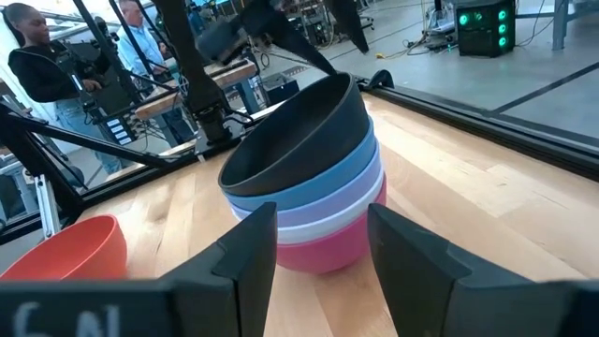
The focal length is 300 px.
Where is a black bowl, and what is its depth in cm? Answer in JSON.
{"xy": [277, 169], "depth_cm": 20.5}
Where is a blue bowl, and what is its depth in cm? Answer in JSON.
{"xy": [316, 187], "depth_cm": 21.3}
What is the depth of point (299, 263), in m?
0.248
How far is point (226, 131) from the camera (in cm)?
70.9
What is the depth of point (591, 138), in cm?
158.3
